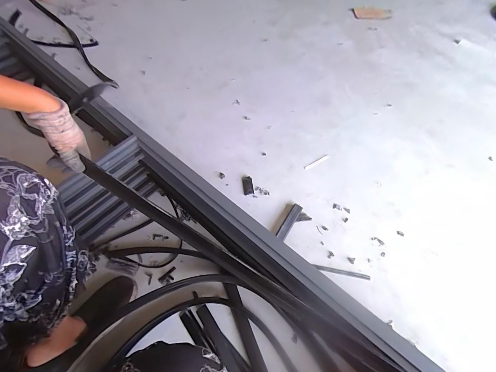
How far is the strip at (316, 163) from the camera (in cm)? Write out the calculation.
Opposite edges: (304, 169), (329, 155)
Actual span ≈ 10.2 cm
Span in pixels = sqrt((329 - 304)^2 + (169 - 155)^2) = 29 px
Focal length ≈ 240 px
Depth = focal length * actual span / span in pixels = 240 * 10.2 / 29 = 84.4 cm
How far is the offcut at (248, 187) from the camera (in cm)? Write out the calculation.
Opposite edges: (246, 176), (248, 195)
Actual span ≈ 6.4 cm
Span in pixels = sqrt((248 - 246)^2 + (195 - 176)^2) = 19 px
Depth = focal length * actual span / span in pixels = 240 * 6.4 / 19 = 80.8 cm
